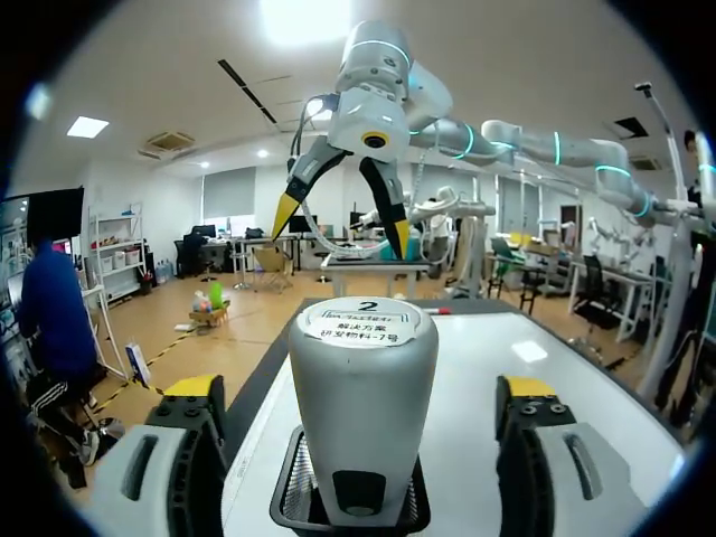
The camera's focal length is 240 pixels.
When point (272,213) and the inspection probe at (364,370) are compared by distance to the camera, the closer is the inspection probe at (364,370).
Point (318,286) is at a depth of 383 cm.
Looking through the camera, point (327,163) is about 24 cm away.
